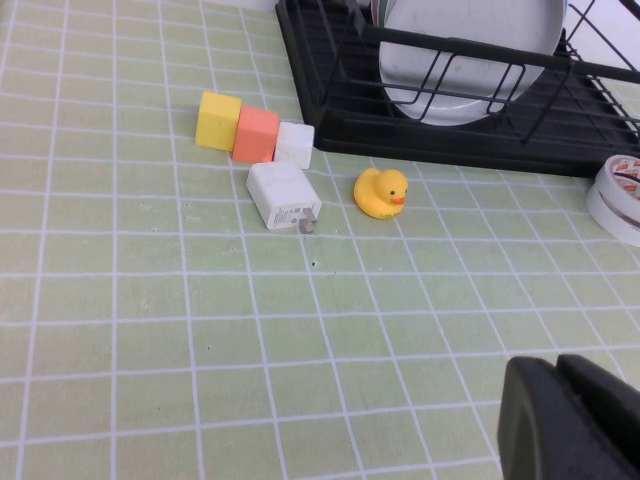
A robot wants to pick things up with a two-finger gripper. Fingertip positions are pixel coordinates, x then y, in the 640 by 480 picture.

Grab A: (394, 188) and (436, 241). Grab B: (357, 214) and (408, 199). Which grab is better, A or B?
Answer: B

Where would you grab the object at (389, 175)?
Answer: [[345, 173], [412, 221]]

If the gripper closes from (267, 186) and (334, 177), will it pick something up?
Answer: No

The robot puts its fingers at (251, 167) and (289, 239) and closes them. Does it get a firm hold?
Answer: Yes

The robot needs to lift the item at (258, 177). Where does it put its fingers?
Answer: [[230, 195], [315, 187]]

